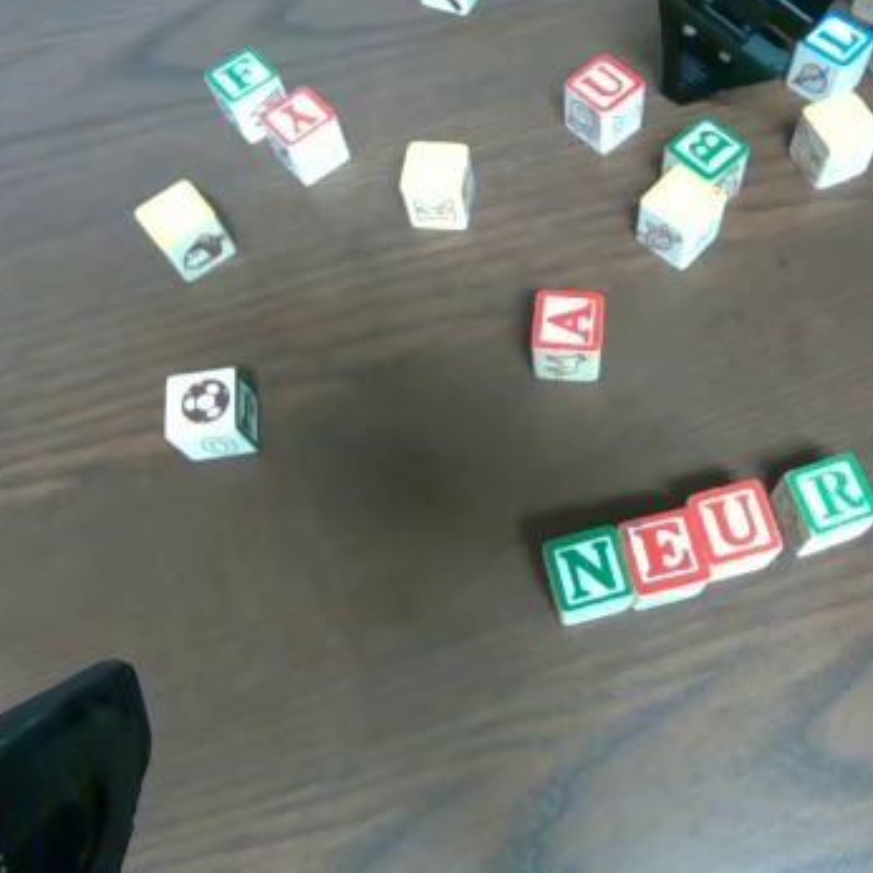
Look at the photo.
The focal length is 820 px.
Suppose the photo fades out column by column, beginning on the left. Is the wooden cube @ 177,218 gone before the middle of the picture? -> yes
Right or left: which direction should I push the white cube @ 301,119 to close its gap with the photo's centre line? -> right
